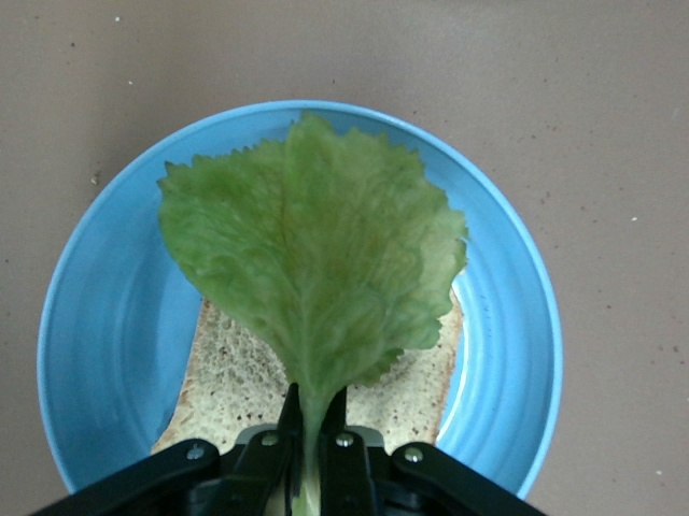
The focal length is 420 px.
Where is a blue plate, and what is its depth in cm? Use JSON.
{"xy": [121, 311], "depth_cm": 16.9}
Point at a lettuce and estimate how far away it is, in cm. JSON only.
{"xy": [319, 237], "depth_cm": 13.9}
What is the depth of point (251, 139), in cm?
16.4
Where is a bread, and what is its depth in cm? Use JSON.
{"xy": [233, 391], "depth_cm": 16.3}
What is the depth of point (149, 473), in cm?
10.0
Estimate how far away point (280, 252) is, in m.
0.138
